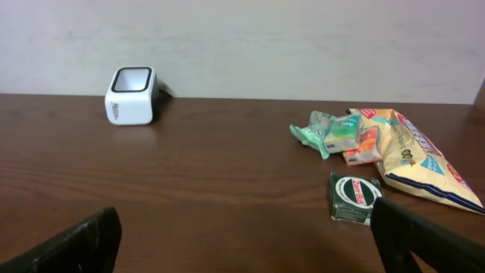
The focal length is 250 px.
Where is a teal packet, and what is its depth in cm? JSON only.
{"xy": [311, 135], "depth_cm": 42.4}
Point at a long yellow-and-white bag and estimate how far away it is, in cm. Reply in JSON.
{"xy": [417, 171], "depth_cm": 31.0}
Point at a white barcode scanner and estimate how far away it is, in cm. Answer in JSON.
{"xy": [132, 93], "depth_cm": 47.1}
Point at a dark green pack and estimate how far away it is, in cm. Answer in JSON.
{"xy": [354, 192], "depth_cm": 31.3}
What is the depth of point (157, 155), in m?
0.413
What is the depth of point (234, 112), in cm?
55.1
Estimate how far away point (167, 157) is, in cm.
40.9
